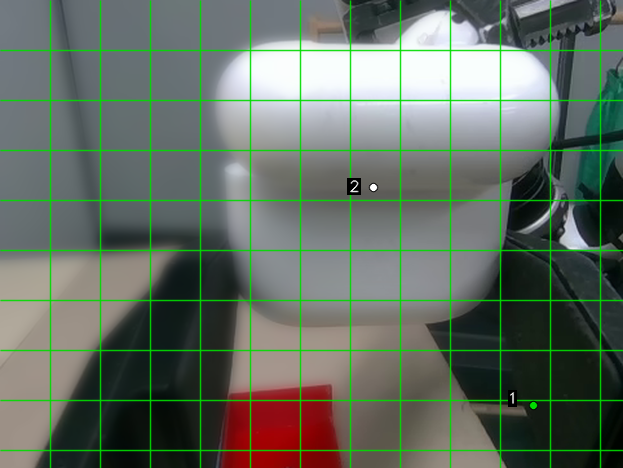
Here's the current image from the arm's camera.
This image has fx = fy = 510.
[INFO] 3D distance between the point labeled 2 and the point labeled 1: 42 mm.
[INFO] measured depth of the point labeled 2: 77 mm.
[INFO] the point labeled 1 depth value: 79 mm.
